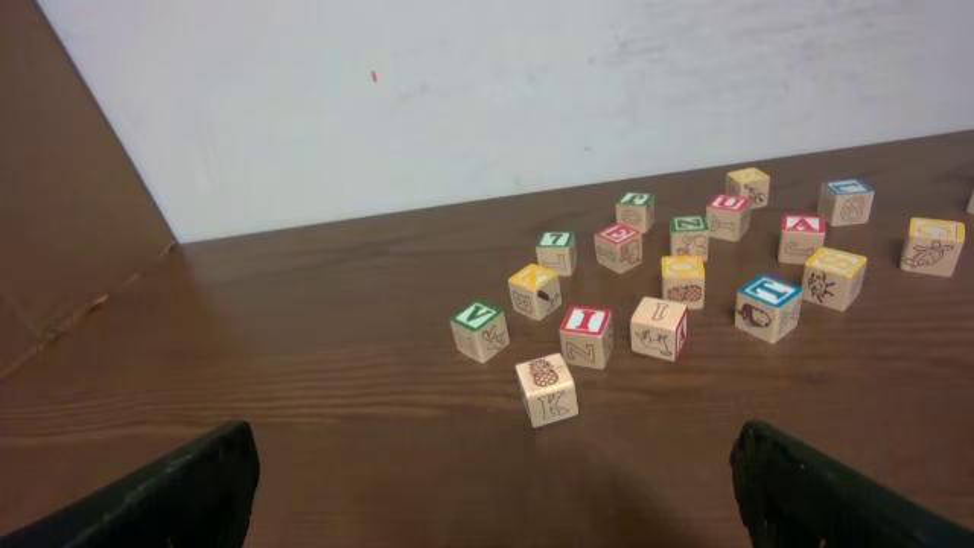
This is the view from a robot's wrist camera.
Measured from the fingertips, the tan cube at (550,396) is 21cm away.
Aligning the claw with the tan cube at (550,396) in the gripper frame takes 4cm to the right and 12cm down.
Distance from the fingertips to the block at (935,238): 40cm.
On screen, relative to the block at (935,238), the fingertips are lower.
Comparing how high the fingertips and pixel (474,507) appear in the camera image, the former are higher.
